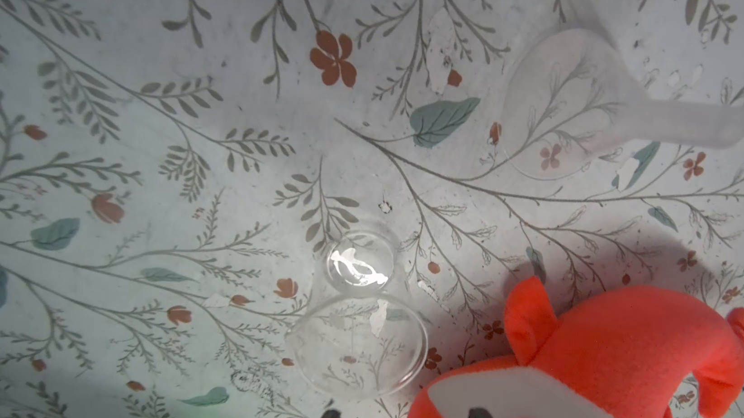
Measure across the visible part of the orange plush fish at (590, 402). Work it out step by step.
True size ≈ 18.9 cm
Edges: (413, 402), (732, 402)
Size in pixels = 732 − 413 = 319 px
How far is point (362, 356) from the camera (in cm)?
19.2
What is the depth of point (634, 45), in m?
0.137
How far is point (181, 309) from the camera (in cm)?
16.0
